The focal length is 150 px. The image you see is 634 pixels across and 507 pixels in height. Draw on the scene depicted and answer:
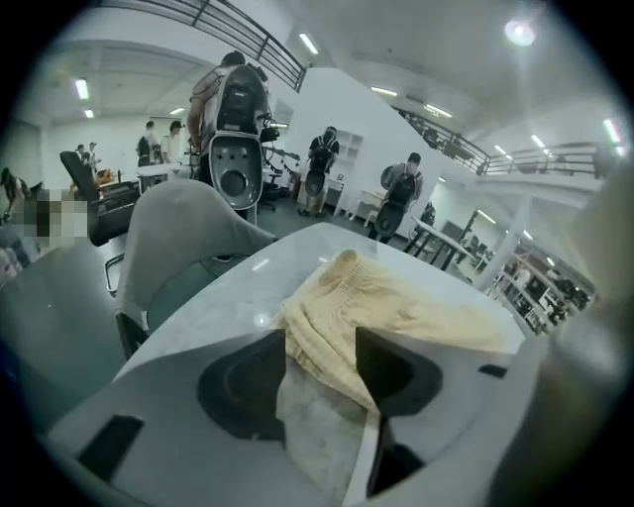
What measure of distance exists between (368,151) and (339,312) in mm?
3789

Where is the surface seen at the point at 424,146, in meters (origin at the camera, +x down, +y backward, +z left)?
(-2.412, -2.469, -2.310)

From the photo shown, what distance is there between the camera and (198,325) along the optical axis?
0.126m

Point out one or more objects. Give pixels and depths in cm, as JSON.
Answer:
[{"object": "waistband", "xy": [344, 281], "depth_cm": 21.3}]

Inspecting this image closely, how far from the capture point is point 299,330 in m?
0.144

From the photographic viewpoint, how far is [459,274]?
289.1 centimetres

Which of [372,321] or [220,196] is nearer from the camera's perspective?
[372,321]

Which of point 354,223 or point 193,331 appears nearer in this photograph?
point 193,331

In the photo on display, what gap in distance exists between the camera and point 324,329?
0.513 feet

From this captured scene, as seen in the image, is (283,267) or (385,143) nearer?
(283,267)

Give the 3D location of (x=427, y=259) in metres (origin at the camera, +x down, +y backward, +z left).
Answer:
(0.114, -2.939, -2.410)

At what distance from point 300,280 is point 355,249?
0.204 metres

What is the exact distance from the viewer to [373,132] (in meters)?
2.677

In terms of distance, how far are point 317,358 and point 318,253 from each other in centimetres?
21.9

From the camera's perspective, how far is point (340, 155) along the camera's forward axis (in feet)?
10.223

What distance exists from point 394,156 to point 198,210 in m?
3.752

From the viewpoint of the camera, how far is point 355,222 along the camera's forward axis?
3.356 m

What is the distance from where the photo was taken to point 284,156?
119.02 inches
